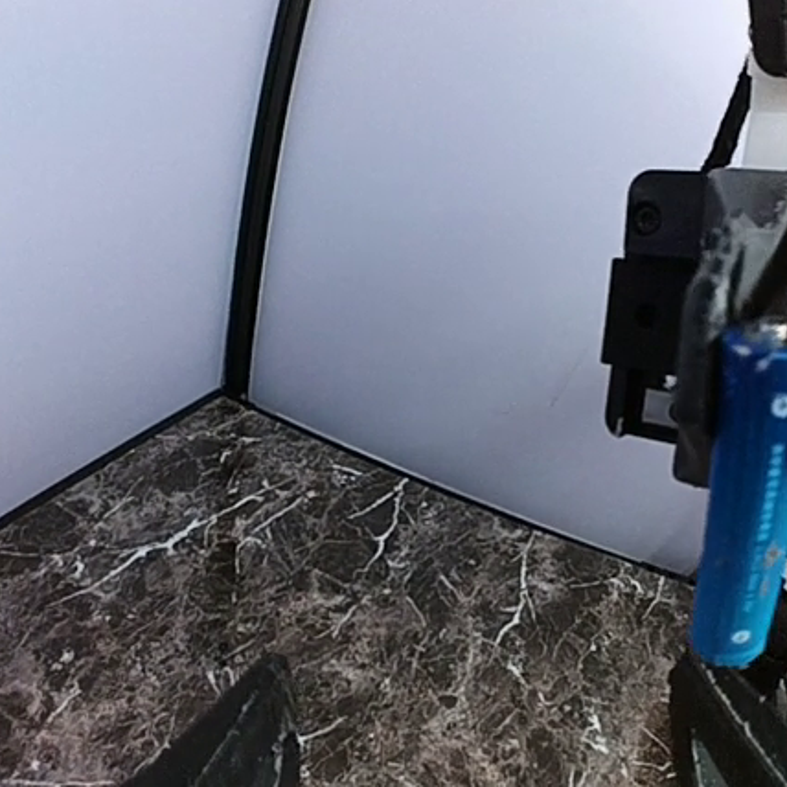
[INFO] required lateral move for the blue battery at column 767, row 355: Right
